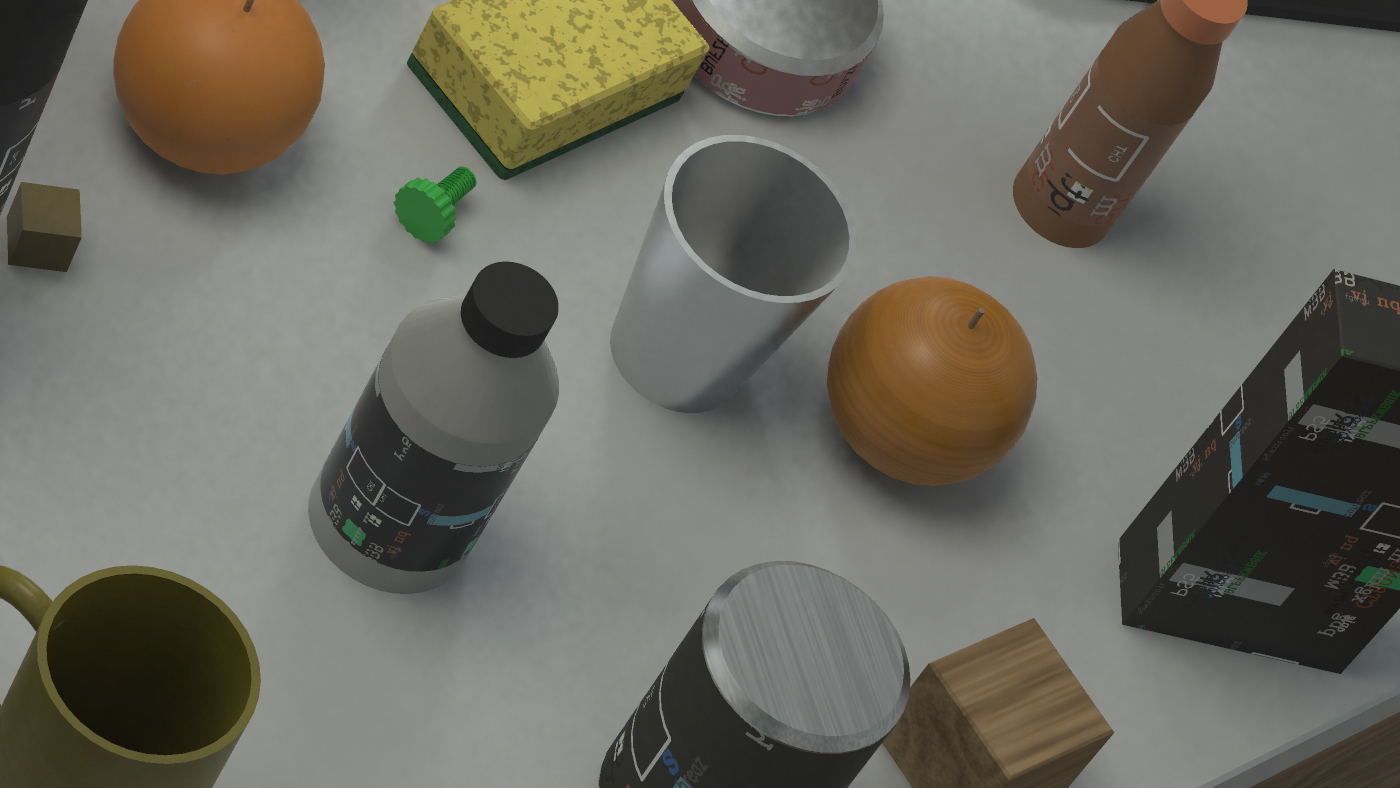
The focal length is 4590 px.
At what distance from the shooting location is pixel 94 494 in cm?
158.3

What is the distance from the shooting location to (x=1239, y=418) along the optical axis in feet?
5.427

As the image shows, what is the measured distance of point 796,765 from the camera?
59.20 inches

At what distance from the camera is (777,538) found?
168.1 cm

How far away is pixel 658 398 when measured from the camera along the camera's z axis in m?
1.692

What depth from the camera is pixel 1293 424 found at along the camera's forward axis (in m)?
1.614

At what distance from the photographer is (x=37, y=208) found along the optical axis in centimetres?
161.7

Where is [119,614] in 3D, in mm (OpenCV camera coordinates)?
(-184, 70, 1453)

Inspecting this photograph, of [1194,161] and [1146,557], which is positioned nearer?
[1146,557]

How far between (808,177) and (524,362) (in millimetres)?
188

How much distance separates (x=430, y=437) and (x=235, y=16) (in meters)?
0.195

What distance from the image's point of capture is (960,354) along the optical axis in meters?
1.668

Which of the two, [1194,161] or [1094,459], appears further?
[1194,161]

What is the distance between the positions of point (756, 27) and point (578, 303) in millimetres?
143

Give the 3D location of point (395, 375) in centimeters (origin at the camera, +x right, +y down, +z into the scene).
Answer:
(-10.2, -0.6, 153.5)

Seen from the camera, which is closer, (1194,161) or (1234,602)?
(1234,602)

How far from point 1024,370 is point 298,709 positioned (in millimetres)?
306
